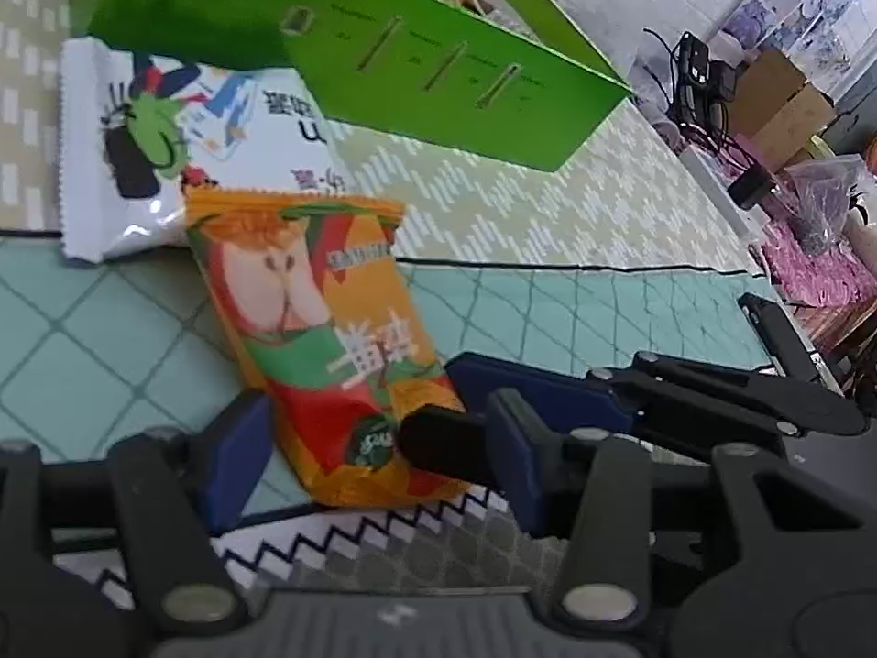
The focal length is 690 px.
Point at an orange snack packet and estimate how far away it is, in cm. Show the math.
Location: (307, 288)
Endpoints: (287, 194), (379, 505)
Size in the image = √((379 - 287)² + (505 - 194)²) = 324 px
True size ≈ 8.3 cm
Distance from the camera = focal length × true size / size in the image = 690 × 8.3 / 324 = 17.7 cm
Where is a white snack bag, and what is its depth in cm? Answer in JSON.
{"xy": [149, 126], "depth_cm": 18.2}
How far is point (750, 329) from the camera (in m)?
0.44
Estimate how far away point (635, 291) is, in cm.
35.3
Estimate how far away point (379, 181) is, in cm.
27.9
